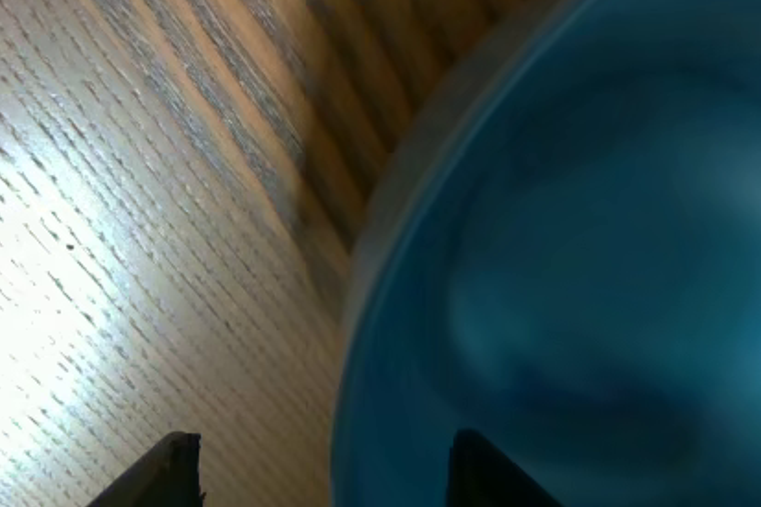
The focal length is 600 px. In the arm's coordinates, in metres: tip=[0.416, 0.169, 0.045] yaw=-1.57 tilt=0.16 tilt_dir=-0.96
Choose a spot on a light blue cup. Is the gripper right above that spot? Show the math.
Light blue cup: pixel (623, 301)
Going straight down, the gripper lands at: (277, 308)
Offset right in the picture ≈ 0.088 m
Offset up in the picture ≈ 0.000 m
Picture right, in the arm's axes = (cos(yaw), sin(yaw)) = (cos(-1.57), sin(-1.57)) = (0.001, -1.000)
Picture up, in the arm's axes = (-sin(yaw), cos(yaw)) = (1.000, 0.001)
Move = offset right × picture right + offset up × picture up = 0.088 × (0.001, -1.000) + 0.000 × (1.000, 0.001) = (0.000, -0.088) m
Goal = tip + move = (0.416, 0.169) + (0.000, -0.088) = (0.416, 0.081) m
Length of the move = √(0.000² + (-0.088)²) = 0.088 m
Lined up (within 0.02 m)? 0.088 ≥ 0.02, so no
